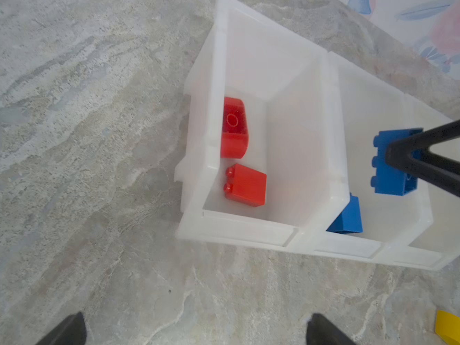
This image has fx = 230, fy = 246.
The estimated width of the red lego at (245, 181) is 4.2 cm.
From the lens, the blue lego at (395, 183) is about 18.5 cm away.
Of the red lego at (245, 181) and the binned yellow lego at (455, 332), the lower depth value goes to the red lego.
